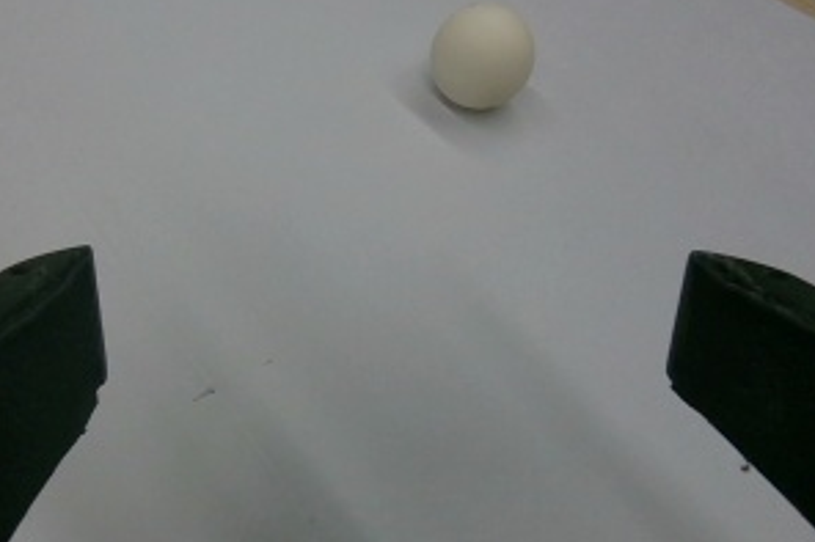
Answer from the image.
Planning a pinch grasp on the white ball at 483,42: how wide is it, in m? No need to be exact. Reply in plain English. The estimated width of the white ball at 483,42 is 0.04 metres.
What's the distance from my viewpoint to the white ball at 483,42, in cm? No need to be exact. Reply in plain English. The white ball at 483,42 is at a depth of 22 centimetres.
